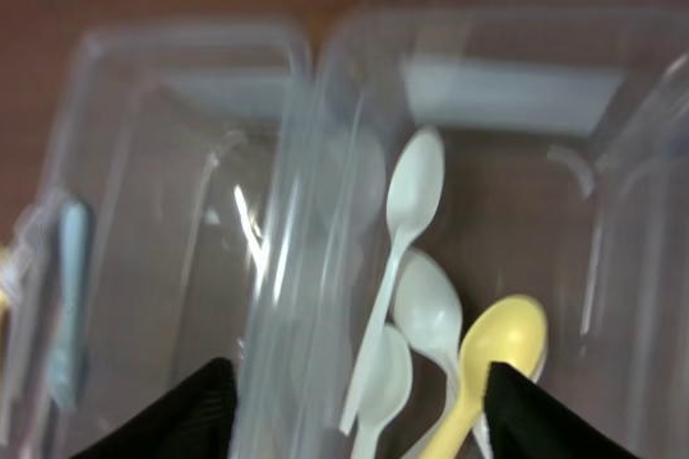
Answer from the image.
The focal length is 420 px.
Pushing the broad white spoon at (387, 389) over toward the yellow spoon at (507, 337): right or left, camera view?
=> right
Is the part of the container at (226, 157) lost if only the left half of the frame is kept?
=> no
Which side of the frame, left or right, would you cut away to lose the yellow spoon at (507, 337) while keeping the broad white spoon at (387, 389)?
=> right
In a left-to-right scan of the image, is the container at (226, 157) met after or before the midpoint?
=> before
